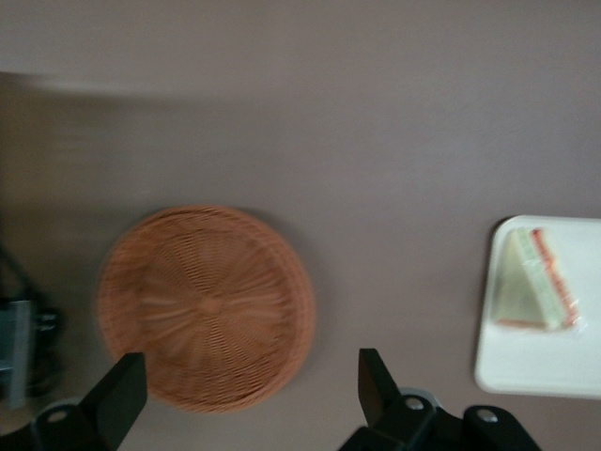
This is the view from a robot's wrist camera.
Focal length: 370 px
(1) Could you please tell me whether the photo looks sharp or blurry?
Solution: Somewhat blurry.
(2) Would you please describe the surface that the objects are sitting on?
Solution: They are sitting on a plain, smooth, greyish surface.
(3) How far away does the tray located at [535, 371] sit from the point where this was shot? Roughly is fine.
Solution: approximately 0.54m
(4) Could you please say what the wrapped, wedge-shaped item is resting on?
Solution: It is resting on a white rectangular tray.
